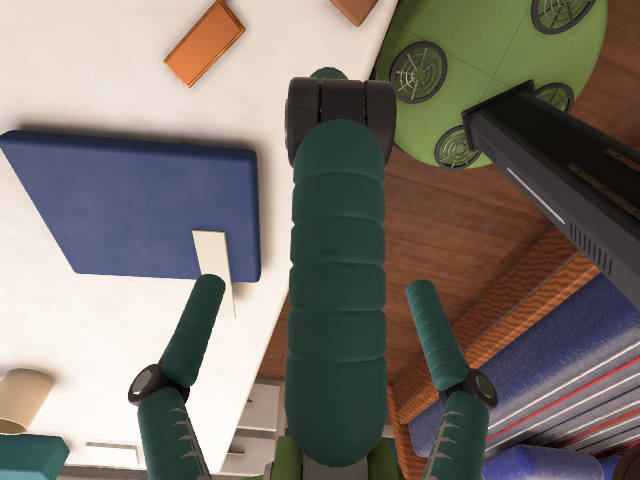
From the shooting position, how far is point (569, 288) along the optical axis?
1.161 m

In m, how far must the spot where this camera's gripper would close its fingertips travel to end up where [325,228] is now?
0.092

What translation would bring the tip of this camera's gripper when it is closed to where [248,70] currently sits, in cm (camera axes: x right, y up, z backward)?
(-6.9, 16.2, -16.5)

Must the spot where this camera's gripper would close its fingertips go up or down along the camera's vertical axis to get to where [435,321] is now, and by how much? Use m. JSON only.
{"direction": "down", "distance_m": 0.035}

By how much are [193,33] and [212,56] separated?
2.2cm

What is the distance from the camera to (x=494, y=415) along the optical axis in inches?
58.10

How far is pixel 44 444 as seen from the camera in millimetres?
871

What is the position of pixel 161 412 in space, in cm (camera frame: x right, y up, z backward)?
(-4.9, -5.4, -9.6)

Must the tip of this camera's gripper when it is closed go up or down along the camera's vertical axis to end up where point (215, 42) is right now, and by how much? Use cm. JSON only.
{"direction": "up", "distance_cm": 17.5}

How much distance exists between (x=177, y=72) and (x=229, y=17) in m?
0.070

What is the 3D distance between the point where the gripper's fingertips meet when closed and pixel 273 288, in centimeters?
38.4

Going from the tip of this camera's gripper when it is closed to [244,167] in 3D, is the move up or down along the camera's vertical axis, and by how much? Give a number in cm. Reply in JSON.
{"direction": "up", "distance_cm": 7.7}

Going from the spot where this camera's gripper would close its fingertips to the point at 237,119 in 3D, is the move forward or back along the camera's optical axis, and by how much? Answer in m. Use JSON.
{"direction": "forward", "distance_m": 0.194}

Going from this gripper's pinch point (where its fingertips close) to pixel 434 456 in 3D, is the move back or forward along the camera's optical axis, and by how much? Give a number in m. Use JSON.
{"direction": "back", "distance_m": 0.044}

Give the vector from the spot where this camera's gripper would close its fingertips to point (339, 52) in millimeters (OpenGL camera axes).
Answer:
(18, 174, -157)

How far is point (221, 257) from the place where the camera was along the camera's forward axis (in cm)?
40.9

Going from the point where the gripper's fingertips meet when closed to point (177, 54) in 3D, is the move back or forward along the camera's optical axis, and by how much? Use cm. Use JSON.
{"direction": "forward", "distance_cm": 14.9}

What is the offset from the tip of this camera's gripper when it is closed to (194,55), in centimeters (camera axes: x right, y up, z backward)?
(-11.4, 16.7, -15.0)

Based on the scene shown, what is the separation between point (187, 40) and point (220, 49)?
1.13 inches

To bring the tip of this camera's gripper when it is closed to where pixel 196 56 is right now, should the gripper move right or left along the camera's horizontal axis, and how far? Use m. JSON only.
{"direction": "left", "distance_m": 0.113}
